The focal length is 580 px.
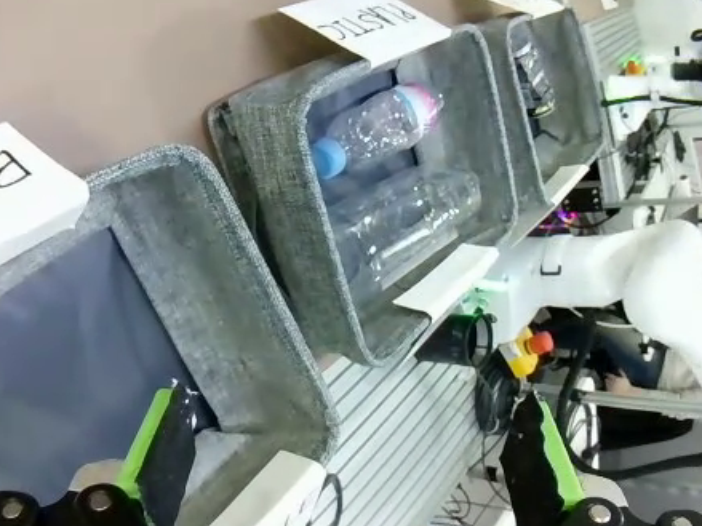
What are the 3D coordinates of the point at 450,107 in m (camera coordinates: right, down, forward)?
(0.110, -0.171, 0.617)

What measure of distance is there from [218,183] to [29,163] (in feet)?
0.344

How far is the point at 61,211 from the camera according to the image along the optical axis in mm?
246

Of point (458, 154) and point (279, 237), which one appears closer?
point (279, 237)

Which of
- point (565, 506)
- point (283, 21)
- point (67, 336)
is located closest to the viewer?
point (565, 506)

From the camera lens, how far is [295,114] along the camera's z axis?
367 millimetres

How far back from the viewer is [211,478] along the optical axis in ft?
1.265

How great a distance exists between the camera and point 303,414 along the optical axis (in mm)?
381

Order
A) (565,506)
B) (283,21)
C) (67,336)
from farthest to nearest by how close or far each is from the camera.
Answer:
1. (283,21)
2. (67,336)
3. (565,506)

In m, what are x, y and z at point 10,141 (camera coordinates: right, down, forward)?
(-0.185, -0.069, 0.274)

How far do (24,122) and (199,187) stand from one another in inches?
4.71

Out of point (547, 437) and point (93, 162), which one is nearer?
point (547, 437)

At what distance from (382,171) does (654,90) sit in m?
1.859

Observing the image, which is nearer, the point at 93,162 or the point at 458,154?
the point at 93,162

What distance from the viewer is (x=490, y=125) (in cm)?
58.9

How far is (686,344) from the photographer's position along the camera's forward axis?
28.43 inches

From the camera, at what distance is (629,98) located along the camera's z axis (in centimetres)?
192.1

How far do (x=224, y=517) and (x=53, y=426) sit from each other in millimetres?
126

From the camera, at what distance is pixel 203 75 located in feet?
1.355

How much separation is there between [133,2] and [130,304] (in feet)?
0.705

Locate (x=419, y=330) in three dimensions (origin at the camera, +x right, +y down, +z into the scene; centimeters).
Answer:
(6.2, 6.0, 51.2)

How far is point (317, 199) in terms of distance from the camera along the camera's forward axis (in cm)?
38.2

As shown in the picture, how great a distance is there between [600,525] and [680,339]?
0.769m
